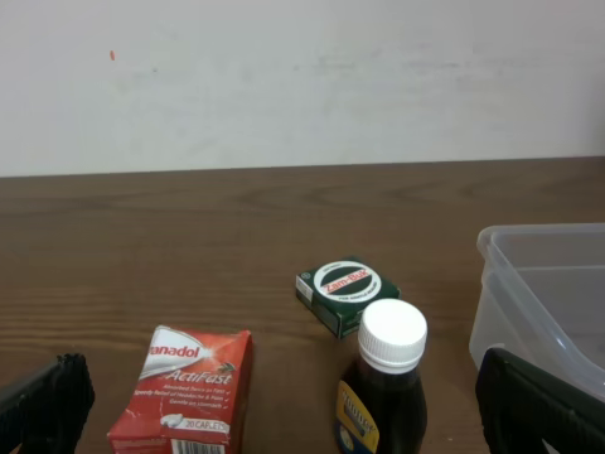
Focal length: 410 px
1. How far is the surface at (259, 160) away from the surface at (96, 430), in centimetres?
43.8
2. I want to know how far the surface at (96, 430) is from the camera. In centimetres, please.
25.8
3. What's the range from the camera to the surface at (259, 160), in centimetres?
62.2
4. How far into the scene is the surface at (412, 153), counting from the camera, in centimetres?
62.3
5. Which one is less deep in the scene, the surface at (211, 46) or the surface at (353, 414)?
surface at (353, 414)
